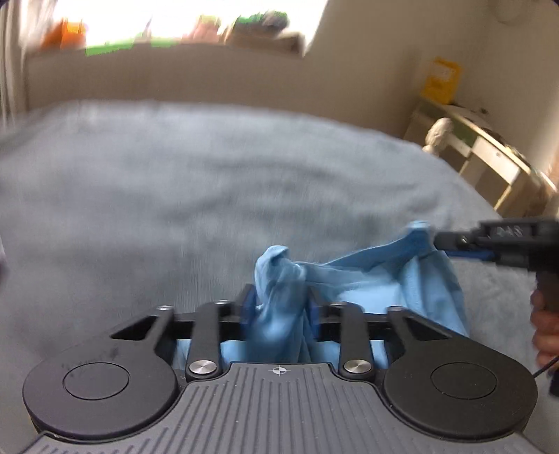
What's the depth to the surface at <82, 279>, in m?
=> Roughly 0.156 meters.
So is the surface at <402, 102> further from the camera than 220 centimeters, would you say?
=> Nope.
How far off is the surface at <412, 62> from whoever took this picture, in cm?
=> Roughly 107.0 centimeters.
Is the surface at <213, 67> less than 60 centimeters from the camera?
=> Nope.
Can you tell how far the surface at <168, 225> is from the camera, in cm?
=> Roughly 22.3 centimeters.
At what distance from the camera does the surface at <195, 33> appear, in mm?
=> Roughly 1042 millimeters.
